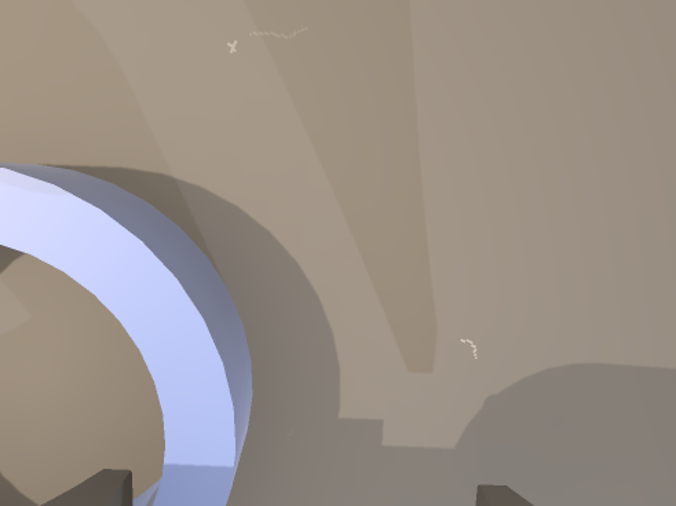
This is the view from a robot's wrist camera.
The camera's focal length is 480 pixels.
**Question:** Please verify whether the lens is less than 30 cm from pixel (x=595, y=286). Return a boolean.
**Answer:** True

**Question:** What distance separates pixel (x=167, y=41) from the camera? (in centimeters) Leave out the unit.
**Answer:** 10.0

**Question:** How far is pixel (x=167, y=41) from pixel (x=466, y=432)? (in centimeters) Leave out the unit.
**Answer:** 11.3

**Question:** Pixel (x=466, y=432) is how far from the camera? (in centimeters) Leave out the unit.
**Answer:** 11.8

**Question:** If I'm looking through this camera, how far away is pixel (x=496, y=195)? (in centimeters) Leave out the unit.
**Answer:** 10.9

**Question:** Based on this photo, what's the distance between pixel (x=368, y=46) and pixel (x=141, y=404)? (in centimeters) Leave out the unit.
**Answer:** 9.8

